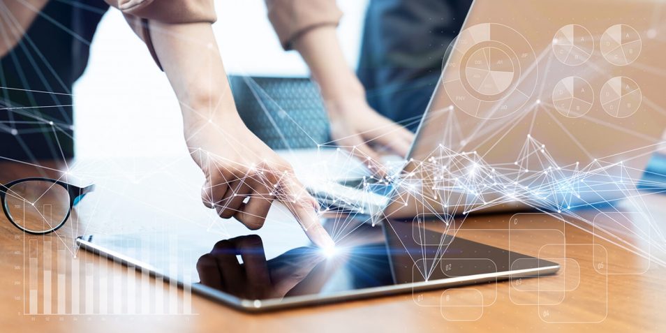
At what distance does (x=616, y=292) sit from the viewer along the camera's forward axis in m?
0.39

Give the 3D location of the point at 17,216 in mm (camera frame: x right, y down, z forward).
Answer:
(-292, 47, 504)

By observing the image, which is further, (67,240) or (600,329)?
(67,240)

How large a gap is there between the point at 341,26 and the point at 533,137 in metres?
0.25

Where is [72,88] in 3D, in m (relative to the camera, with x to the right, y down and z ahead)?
(-0.27, -0.08, 0.57)

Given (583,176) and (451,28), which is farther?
(583,176)

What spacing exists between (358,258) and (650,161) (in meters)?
0.57

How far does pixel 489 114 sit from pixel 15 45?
53cm

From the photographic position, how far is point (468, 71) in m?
0.55

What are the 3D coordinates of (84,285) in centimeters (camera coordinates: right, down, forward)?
(-16, 8, 36)

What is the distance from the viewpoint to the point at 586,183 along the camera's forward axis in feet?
2.23

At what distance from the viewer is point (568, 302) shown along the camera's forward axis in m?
0.37

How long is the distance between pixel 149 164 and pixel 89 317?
30cm

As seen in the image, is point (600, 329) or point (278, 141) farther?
point (278, 141)

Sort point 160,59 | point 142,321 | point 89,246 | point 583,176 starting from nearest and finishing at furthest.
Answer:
point 142,321 → point 89,246 → point 160,59 → point 583,176

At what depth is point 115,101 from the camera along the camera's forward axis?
0.57 metres

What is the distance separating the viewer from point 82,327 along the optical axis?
28 cm

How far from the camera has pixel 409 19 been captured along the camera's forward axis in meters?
0.60

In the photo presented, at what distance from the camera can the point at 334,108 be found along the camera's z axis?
568mm

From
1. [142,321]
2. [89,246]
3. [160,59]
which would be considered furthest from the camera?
[160,59]

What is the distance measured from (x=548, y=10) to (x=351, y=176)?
0.27 metres

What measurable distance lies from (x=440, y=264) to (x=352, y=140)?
0.63 feet

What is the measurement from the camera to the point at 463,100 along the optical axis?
0.55 metres
